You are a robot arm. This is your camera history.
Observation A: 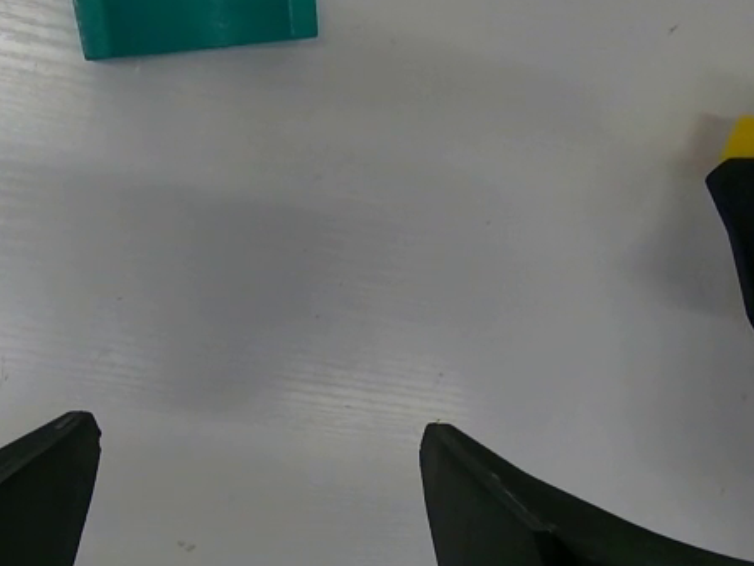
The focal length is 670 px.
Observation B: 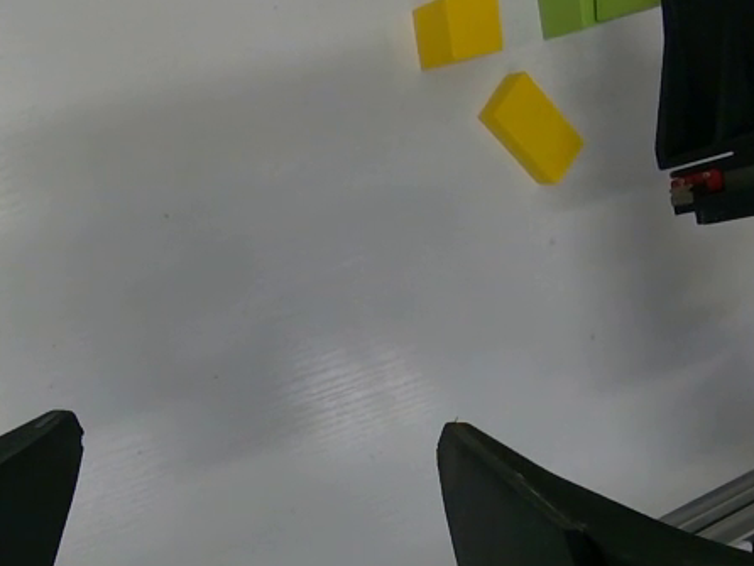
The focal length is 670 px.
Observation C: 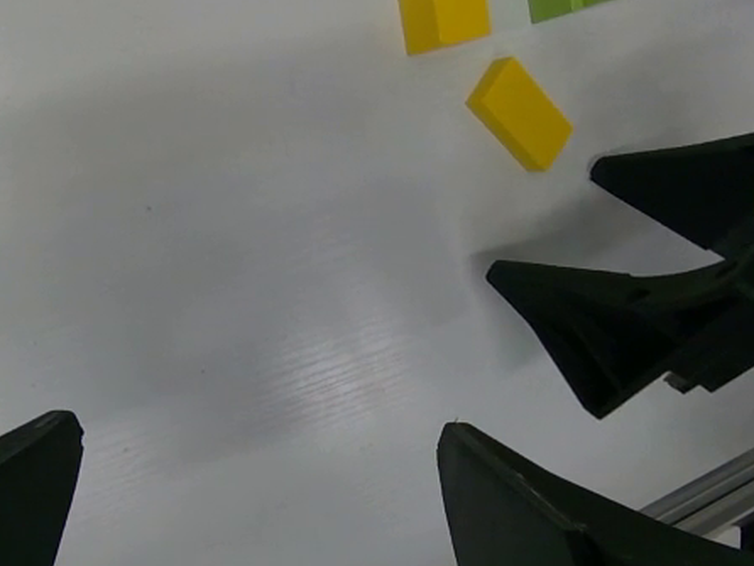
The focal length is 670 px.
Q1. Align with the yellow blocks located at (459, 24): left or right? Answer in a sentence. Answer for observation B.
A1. To line up with the yellow blocks located at (459, 24), the gripper must shift right.

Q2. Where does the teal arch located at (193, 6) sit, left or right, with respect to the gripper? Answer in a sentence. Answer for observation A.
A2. The lateral correction needed for the teal arch located at (193, 6) is to the left.

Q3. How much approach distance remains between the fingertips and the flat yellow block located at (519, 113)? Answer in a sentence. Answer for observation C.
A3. The forward distance from the fingertips along the approach axis to the flat yellow block located at (519, 113) is 196 mm.

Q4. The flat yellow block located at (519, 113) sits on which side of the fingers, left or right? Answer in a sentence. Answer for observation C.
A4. With respect to the fingers, the flat yellow block located at (519, 113) is located on the right.

